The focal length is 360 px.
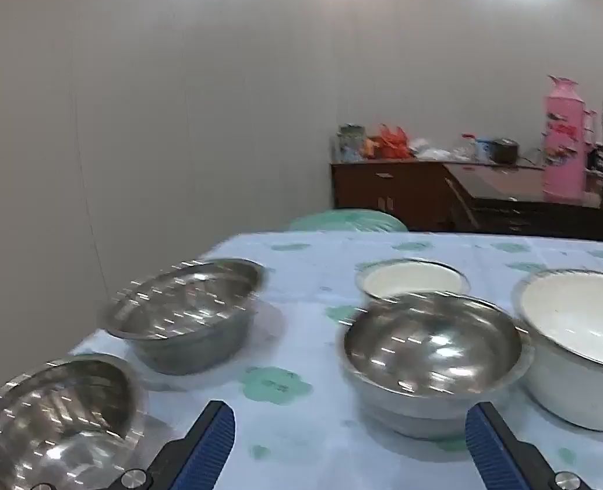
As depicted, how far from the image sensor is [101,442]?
0.183 meters

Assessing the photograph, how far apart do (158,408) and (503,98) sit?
308.3 cm

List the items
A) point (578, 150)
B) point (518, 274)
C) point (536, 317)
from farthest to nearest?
point (578, 150) > point (518, 274) > point (536, 317)

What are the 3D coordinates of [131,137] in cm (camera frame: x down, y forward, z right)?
(-28.6, 81.3, -43.4)

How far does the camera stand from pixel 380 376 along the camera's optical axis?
21.1 cm

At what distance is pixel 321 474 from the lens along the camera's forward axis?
0.542ft

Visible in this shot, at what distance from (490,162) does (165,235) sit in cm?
245.5

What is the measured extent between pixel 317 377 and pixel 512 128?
2983 mm

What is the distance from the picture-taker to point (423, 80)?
8.420ft

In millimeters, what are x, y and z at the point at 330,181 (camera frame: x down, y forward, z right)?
(-495, 2748, 216)

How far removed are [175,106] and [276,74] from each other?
79.0 cm

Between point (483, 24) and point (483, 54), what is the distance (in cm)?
28.7

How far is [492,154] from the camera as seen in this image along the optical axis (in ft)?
7.933

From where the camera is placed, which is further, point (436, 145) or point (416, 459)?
point (436, 145)

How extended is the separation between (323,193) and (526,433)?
8.198 ft

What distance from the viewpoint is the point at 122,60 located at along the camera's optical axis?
0.719 meters

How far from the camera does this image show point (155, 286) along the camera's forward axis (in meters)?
0.352

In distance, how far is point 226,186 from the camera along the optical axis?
1.322m

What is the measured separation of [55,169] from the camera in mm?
604

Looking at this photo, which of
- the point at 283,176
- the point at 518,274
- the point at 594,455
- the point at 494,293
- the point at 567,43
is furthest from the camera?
the point at 567,43

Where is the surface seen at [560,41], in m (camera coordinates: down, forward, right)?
(-1.869, 2.069, 2.024)

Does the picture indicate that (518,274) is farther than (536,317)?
Yes

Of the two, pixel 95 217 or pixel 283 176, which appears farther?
pixel 283 176
